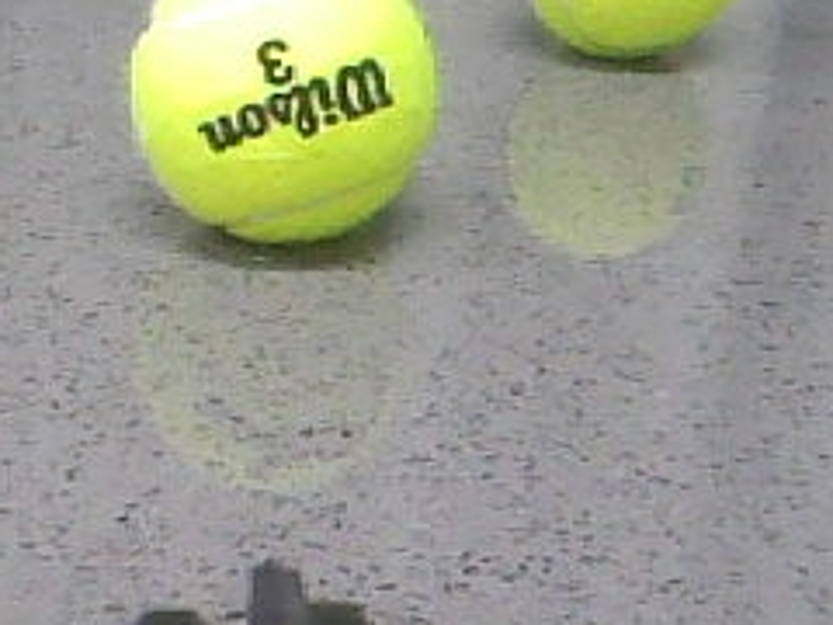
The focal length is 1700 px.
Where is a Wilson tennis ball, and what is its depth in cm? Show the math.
Position in the image: (279, 88)
Edge pixels: (130, 88), (439, 88)
Span in the image = 439 − 130 = 309 px
Real span ≈ 6.6 cm
Depth = focal length × real span / span in the image = 1700 × 6.6 / 309 = 36.3 cm
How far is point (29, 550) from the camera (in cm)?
26.8
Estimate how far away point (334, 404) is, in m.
0.31
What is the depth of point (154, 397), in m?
0.32
